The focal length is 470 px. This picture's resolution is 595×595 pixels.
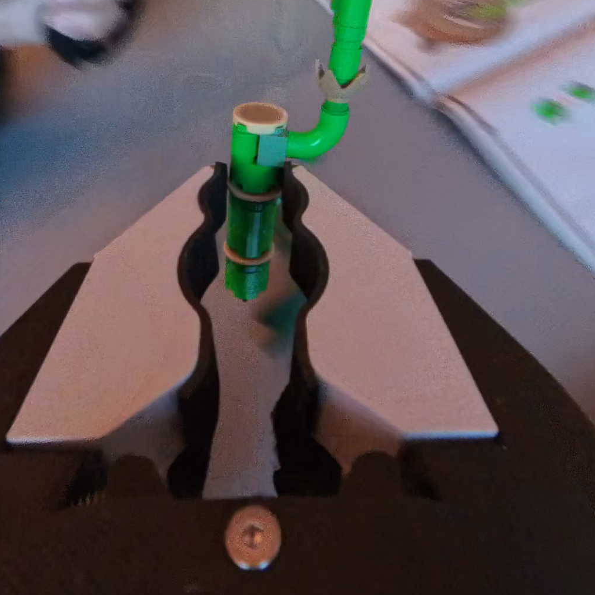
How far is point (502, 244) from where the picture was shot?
0.219 m

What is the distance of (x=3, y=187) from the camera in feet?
0.890

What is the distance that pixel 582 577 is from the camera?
6.0 centimetres

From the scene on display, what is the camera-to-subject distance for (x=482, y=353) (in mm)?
81

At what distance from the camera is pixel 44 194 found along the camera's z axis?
10.42 inches

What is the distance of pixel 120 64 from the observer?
0.303 m

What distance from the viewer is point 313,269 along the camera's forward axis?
3.92 inches

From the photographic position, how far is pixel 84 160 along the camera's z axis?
27.1 centimetres

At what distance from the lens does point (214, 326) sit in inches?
8.71
